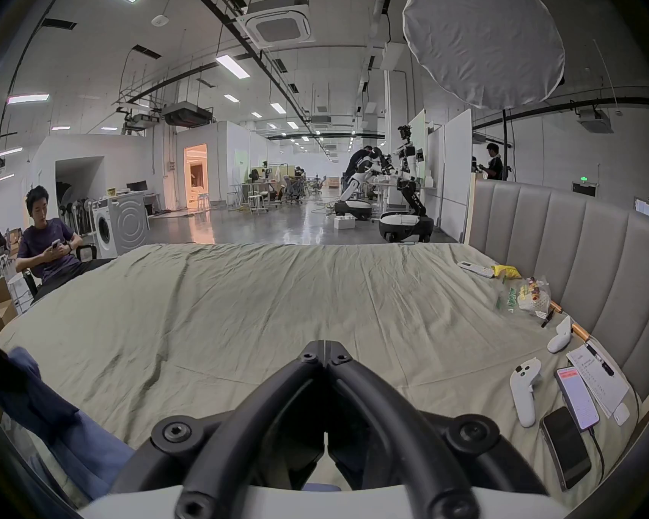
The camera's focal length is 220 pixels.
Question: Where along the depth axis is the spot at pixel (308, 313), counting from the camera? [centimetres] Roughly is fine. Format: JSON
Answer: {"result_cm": 51}

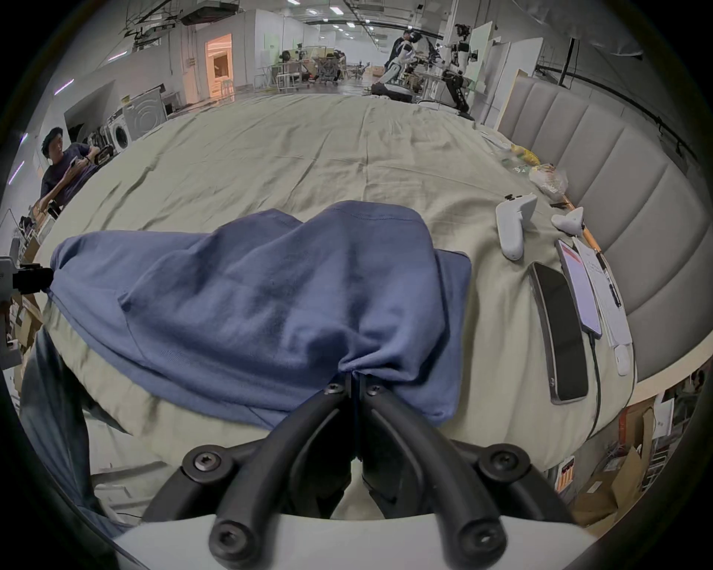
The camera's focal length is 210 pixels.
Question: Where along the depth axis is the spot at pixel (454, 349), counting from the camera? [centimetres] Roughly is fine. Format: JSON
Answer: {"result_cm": 12}

